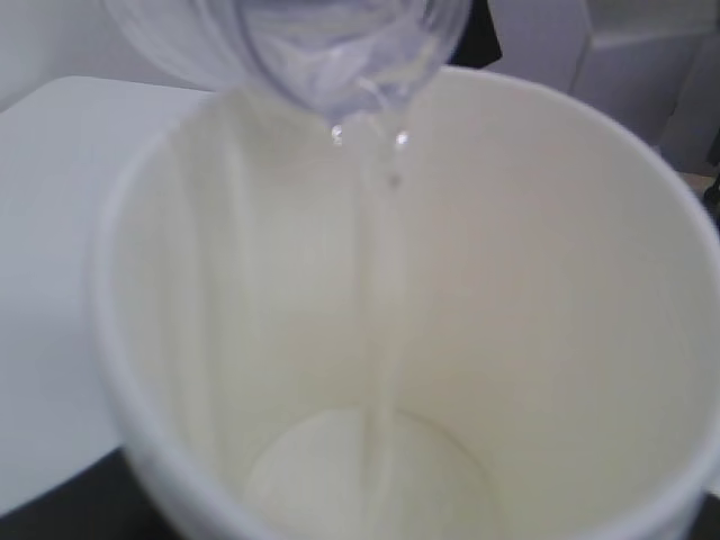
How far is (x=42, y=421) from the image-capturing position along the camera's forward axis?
0.971 feet

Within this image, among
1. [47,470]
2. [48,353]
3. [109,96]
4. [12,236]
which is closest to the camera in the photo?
[47,470]

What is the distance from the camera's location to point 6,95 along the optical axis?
571 millimetres

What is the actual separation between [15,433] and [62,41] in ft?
1.65

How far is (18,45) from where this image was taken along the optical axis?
0.57 meters

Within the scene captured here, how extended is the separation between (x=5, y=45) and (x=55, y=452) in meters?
0.46

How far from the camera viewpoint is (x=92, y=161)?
502 millimetres

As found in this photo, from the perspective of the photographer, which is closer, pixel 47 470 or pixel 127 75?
pixel 47 470

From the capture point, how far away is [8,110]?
1.852 ft

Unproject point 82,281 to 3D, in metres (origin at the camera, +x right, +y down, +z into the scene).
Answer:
(-0.190, 0.021, 0.381)

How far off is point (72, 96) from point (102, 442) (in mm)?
449

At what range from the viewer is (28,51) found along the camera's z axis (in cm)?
58.8

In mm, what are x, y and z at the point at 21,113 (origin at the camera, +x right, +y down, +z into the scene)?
(-343, -140, 566)

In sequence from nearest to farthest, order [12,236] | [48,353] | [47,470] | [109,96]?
[47,470]
[48,353]
[12,236]
[109,96]

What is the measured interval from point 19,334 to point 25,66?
379mm

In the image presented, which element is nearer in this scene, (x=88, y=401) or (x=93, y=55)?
(x=88, y=401)

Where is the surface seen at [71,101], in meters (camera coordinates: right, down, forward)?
(-0.306, -0.159, 0.592)

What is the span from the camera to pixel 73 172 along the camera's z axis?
485 millimetres

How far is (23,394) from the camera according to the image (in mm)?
307

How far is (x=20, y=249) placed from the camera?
40.1 cm

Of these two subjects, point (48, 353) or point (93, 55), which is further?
point (93, 55)

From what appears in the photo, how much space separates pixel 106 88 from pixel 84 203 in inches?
9.31

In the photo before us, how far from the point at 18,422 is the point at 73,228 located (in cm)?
17.3
